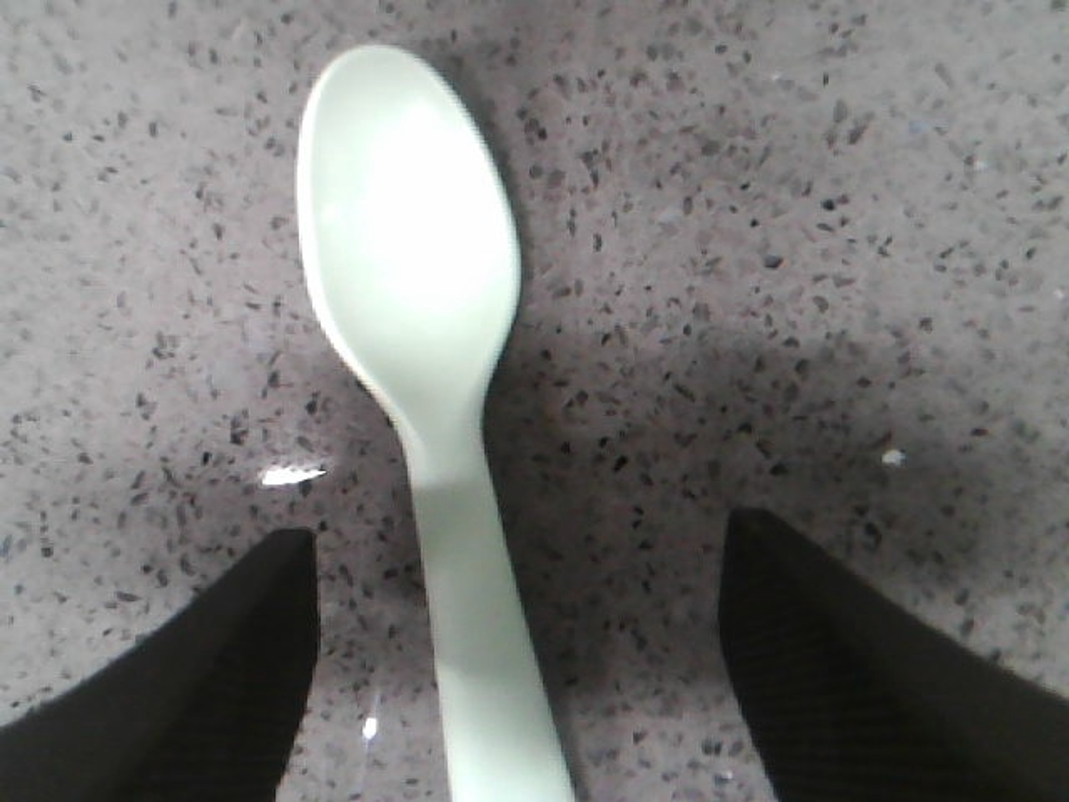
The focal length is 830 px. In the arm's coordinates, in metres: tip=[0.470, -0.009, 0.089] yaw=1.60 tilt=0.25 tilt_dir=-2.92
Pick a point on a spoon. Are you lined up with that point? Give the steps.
Spoon: pixel (410, 251)
Where the gripper would land: (521, 515)
Error right in the image ≈ -0.019 m
Error up in the image ≈ 0.047 m
Image right, in the arm's axes = (cos(yaw), sin(yaw)) = (cos(1.60), sin(1.60)) = (-0.029, 1.000)
Image up, in the arm's axes = (-sin(yaw), cos(yaw)) = (-1.000, -0.029)
Move = error right · image right + error up · image up = -0.019 · (-0.029, 1.000) + 0.047 · (-1.000, -0.029) = (-0.046, -0.020) m
Goal = tip + move = (0.470, -0.009) + (-0.046, -0.020) = (0.424, -0.029) m
Length of the move = √((-0.046)² + (-0.020)²) = 0.050 m
Lined up (within 0.02 m)? 0.050 ≥ 0.02, so no
